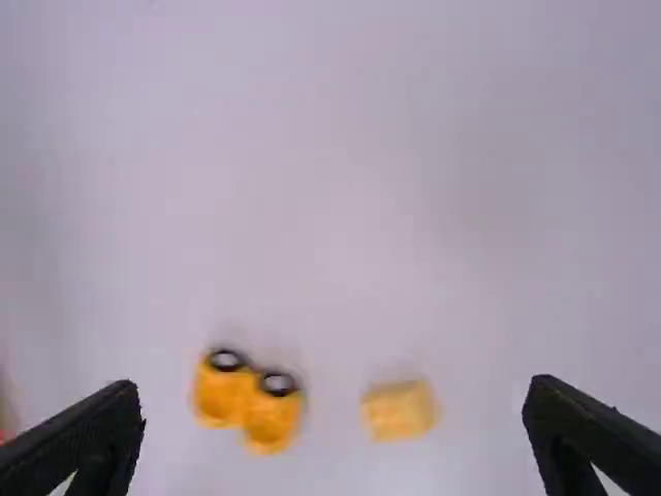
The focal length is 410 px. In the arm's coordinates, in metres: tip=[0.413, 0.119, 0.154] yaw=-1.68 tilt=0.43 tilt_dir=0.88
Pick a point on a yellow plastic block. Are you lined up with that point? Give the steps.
Yellow plastic block: at (400, 410)
Where the gripper would land: (437, 244)
Gap right in the image ≈ -0.018 m
Gap up in the image ≈ -0.118 m
Image right, in the arm's axes = (cos(yaw), sin(yaw)) = (cos(-1.68), sin(-1.68)) = (-0.109, -0.994)
Image up, in the arm's axes = (-sin(yaw), cos(yaw)) = (0.994, -0.109)
Move = gap right × image right + gap up × image up = -0.018 × (-0.109, -0.994) + (-0.118) × (0.994, -0.109) = (-0.115, 0.031) m
Goal = tip + move = (0.413, 0.119) + (-0.115, 0.031) = (0.298, 0.150) m
Length of the move = √((-0.115)² + 0.031²) = 0.119 m
Lined up (within 0.02 m)? 0.119 ≥ 0.02, so no
